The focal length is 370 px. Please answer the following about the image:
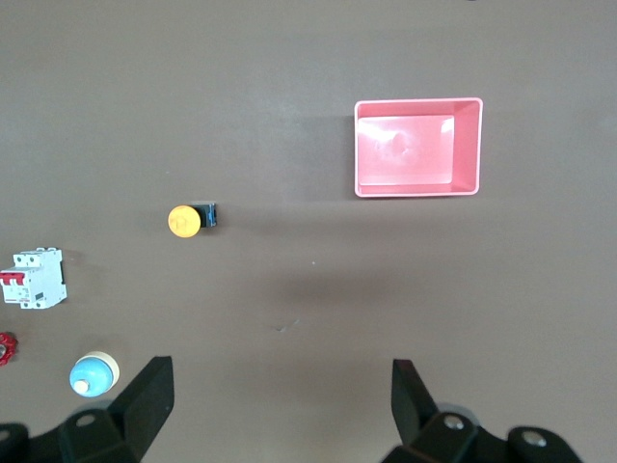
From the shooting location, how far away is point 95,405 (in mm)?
577

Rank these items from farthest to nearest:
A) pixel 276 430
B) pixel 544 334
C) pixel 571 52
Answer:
pixel 276 430 > pixel 544 334 > pixel 571 52

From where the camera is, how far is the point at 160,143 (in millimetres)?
503

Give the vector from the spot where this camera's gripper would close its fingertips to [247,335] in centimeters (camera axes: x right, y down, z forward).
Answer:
(-8.3, 9.1, 38.5)

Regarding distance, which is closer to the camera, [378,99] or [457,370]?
[378,99]

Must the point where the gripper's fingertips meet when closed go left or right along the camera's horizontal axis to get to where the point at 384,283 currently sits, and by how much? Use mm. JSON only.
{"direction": "right", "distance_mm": 114}

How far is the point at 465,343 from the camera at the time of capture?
541 millimetres

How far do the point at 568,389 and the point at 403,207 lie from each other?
0.371 m

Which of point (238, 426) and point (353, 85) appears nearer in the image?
point (353, 85)

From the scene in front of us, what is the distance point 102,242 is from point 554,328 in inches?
26.02

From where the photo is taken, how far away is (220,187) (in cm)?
51.1

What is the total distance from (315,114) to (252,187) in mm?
129

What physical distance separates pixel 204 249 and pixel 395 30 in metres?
0.385

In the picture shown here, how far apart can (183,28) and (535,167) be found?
0.496 meters

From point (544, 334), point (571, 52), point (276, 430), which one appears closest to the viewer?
point (571, 52)

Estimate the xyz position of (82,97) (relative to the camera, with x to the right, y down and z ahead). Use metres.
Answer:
(-0.306, -0.181, 0.495)

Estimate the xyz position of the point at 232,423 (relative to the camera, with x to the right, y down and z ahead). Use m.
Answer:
(-0.121, 0.297, 0.576)

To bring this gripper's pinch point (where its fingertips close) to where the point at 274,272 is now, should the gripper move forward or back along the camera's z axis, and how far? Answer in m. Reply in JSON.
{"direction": "forward", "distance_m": 0.367}

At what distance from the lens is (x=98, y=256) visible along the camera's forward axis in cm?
53.3

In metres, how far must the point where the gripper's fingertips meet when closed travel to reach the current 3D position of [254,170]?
0.377

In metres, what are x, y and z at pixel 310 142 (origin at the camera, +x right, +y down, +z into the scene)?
(0.000, -0.121, 0.498)

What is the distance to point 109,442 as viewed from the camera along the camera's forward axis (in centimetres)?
9.8

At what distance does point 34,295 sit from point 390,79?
1.794 feet

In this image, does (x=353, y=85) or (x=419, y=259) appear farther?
(x=419, y=259)

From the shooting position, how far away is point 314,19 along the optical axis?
0.470 meters

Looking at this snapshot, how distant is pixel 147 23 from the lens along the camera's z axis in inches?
18.77

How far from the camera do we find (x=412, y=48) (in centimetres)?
47.3
